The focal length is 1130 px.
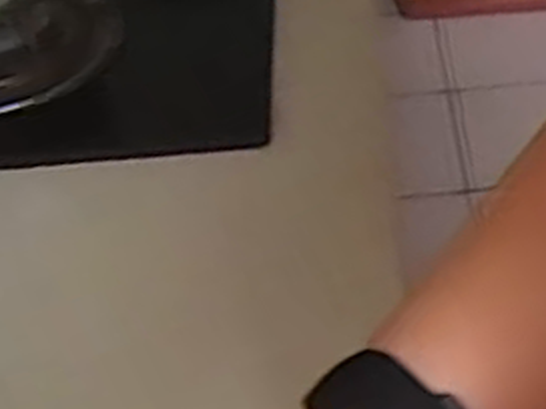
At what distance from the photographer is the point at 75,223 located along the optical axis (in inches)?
31.49

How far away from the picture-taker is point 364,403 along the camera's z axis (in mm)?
336

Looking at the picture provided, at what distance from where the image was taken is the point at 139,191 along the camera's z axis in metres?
0.808

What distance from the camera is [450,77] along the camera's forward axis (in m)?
2.319

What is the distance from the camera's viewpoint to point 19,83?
0.910m

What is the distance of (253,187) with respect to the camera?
814mm

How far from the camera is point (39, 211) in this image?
803 mm

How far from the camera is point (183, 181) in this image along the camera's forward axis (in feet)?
2.669

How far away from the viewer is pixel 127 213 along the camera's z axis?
0.798 meters
